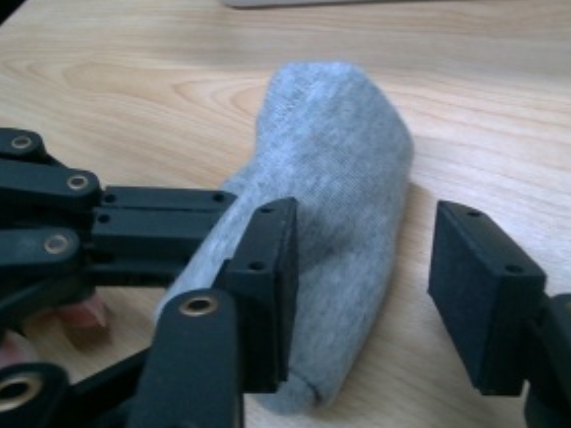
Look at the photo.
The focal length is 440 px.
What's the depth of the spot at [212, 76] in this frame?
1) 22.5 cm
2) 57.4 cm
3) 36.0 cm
1
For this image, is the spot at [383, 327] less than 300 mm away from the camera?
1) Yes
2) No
1
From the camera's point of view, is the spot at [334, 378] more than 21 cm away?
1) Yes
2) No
2
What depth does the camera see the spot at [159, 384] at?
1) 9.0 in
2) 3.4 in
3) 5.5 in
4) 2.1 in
4
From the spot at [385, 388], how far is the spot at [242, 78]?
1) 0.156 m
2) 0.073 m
1
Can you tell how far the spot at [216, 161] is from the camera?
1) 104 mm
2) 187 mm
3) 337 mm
2
